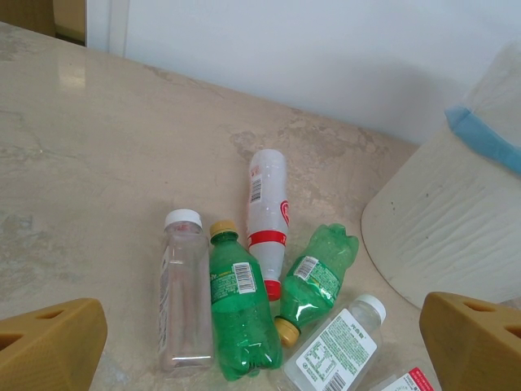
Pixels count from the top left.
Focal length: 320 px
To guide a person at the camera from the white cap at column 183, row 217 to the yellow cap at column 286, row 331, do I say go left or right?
right
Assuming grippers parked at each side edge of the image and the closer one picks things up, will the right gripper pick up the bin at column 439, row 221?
yes
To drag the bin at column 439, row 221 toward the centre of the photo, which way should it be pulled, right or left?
left
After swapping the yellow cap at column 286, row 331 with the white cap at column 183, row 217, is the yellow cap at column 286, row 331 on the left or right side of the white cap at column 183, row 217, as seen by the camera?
left
